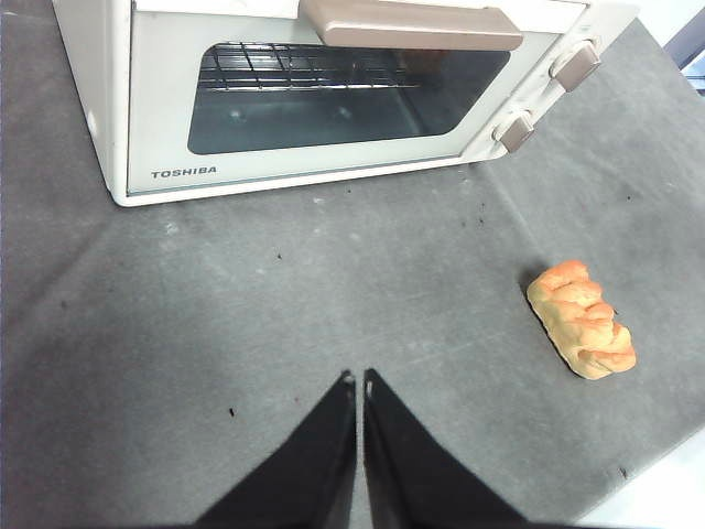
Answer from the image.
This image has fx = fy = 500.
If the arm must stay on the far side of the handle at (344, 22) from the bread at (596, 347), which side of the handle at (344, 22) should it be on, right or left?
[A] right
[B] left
B
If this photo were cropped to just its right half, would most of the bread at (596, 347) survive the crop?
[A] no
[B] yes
B
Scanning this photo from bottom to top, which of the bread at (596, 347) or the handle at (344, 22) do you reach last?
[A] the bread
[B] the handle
B
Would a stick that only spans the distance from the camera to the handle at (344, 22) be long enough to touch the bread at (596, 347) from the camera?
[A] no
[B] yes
A
